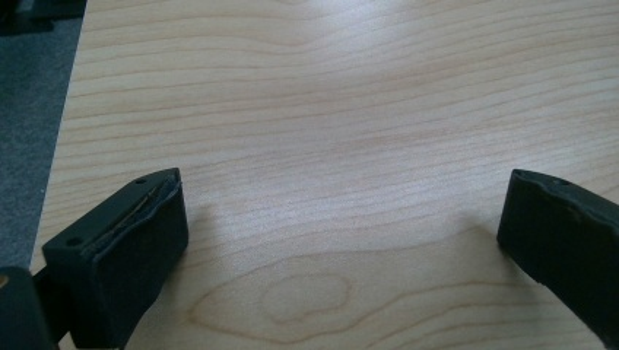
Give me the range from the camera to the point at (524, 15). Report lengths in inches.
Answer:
Roughly 5.4 inches
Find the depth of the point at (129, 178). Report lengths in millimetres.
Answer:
Roughly 105 millimetres
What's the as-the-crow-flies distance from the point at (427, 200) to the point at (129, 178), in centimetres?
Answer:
Roughly 9.8 centimetres
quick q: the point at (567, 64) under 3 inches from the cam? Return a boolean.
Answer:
False
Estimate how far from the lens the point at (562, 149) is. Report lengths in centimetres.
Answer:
Roughly 11.0 centimetres
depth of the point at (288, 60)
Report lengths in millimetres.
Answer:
Roughly 126 millimetres
